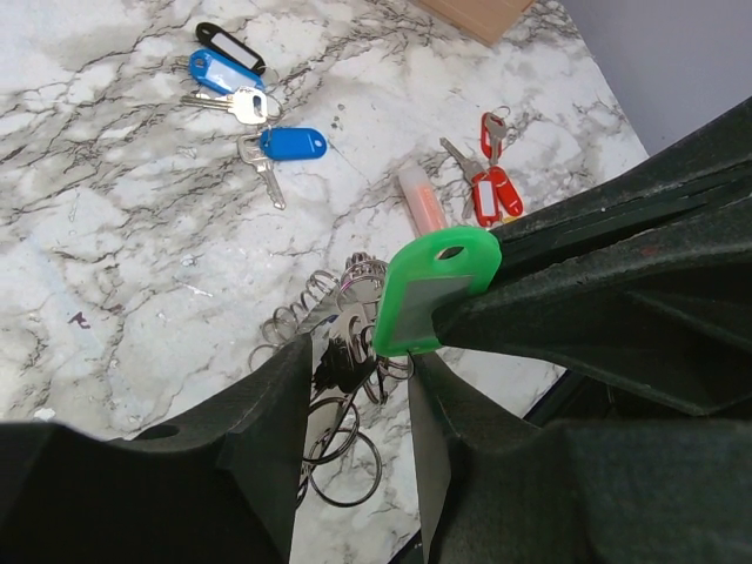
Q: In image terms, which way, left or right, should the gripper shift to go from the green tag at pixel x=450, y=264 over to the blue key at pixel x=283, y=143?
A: left
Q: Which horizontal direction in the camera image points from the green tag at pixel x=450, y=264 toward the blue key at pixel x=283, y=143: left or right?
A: left
